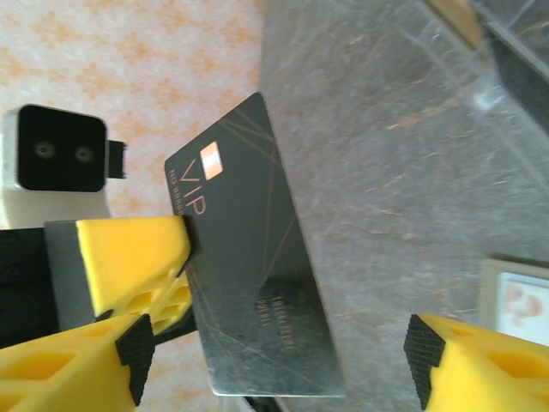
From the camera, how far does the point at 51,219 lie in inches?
6.47

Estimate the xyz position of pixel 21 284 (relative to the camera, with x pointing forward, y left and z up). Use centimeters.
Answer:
(13.7, 10.6, -3.4)

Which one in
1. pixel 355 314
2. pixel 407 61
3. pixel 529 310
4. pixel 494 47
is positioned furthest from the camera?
pixel 355 314

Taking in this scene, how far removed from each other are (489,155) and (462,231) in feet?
0.185

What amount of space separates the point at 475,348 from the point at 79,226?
12.3 centimetres

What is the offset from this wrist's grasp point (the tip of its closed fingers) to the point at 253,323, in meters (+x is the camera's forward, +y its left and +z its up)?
(0.006, 0.008, 0.000)

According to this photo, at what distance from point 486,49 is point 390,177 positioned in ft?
0.478

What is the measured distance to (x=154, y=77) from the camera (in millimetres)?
619

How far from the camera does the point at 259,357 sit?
0.321 feet

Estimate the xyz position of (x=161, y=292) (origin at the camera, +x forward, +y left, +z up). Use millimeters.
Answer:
(123, 43, -33)

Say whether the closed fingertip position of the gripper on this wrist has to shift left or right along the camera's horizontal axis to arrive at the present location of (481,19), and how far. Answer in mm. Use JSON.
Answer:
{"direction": "right", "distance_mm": 99}

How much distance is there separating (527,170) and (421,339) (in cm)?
17.5

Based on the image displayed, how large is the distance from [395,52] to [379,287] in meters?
0.222

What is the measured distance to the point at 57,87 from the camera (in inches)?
22.07

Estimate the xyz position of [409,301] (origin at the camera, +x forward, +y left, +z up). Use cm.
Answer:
(28.7, -11.3, -8.5)

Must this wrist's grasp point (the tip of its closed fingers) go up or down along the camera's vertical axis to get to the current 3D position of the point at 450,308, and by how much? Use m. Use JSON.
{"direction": "down", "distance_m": 0.044}

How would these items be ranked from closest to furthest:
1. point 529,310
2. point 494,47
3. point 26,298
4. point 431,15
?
point 26,298
point 494,47
point 529,310
point 431,15

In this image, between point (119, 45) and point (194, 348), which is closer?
point (119, 45)

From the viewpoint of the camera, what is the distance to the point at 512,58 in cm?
15.6

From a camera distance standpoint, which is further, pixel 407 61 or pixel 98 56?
pixel 98 56

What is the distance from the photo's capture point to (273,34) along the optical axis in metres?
0.572

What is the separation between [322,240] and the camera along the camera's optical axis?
413mm

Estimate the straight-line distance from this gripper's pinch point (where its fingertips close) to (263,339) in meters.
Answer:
0.007

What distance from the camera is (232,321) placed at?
0.105 m

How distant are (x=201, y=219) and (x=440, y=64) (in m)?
0.247

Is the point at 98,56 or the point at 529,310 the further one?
the point at 98,56

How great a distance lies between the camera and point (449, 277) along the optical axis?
0.253m
